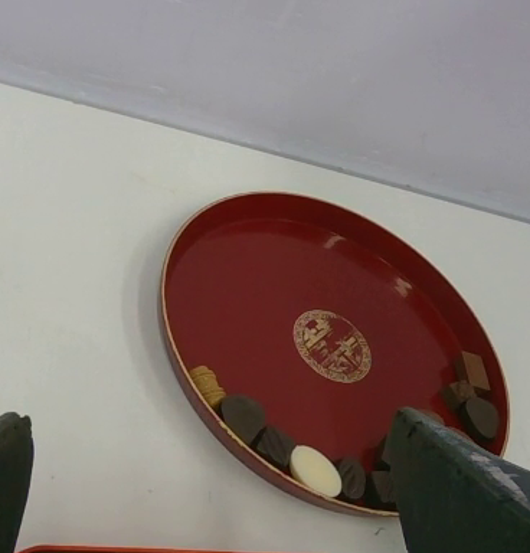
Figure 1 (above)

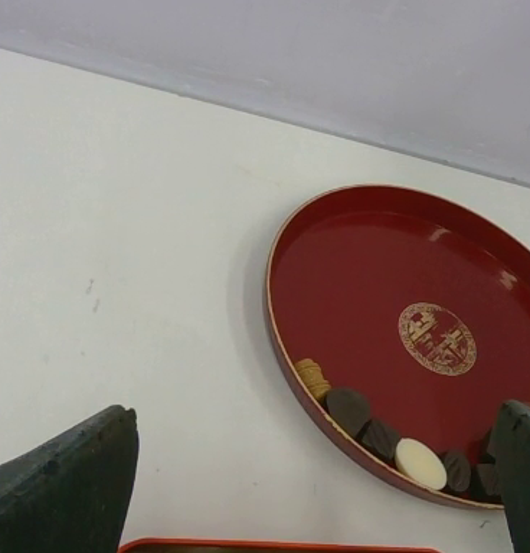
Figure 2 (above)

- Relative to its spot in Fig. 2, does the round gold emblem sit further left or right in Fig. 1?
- left
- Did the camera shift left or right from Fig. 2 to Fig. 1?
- right
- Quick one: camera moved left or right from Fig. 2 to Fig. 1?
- right
